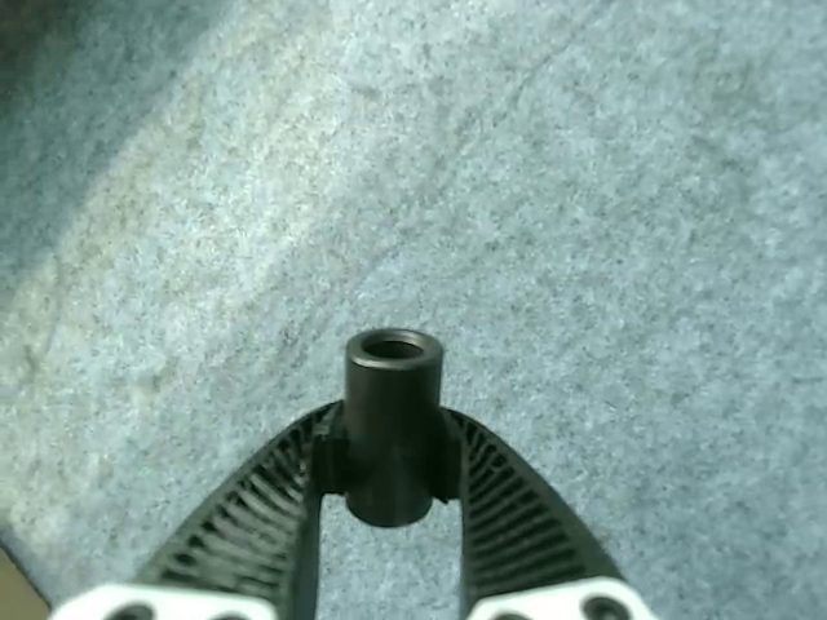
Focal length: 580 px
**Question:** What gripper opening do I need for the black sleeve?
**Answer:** 2.0 centimetres

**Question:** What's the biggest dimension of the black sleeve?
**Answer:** 3.9 centimetres

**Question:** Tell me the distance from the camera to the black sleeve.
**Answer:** 10.5 centimetres

